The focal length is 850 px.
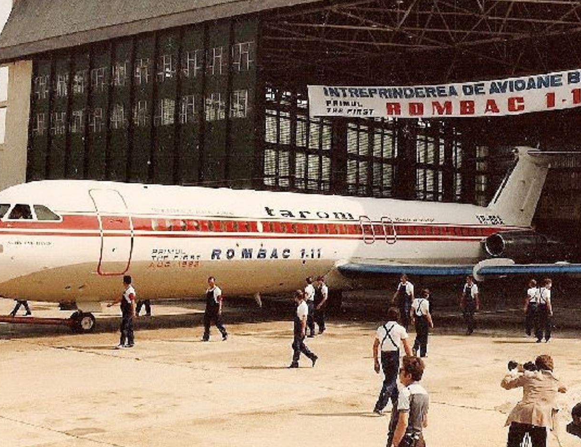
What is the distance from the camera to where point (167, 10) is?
3586 cm

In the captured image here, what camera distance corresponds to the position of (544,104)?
96.4ft

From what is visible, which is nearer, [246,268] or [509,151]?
[246,268]

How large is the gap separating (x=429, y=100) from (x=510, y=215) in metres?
7.23

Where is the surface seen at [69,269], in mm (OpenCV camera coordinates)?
(-5221, 1094, 20345)

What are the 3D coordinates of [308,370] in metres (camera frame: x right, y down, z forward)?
(0.36, 2.95, 17.01)

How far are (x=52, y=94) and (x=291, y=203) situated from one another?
792 inches

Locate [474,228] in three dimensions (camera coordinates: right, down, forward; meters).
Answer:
(7.52, 0.22, 34.32)

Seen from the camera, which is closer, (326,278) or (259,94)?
(326,278)

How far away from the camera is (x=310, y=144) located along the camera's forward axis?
4268 cm

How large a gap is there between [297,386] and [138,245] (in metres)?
7.78

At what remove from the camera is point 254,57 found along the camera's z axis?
109ft

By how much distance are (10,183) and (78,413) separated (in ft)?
113

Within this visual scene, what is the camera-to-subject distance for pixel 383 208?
101 ft

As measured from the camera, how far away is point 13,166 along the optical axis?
44349 mm

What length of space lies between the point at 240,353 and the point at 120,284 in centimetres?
407

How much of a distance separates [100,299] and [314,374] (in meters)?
7.53

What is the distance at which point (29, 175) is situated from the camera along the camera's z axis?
43.1 m

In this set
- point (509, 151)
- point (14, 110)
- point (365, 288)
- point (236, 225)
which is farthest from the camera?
point (509, 151)

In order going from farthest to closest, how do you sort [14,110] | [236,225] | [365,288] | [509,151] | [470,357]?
1. [509,151]
2. [14,110]
3. [365,288]
4. [236,225]
5. [470,357]

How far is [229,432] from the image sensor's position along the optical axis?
37.9 ft

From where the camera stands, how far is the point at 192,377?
15947 millimetres
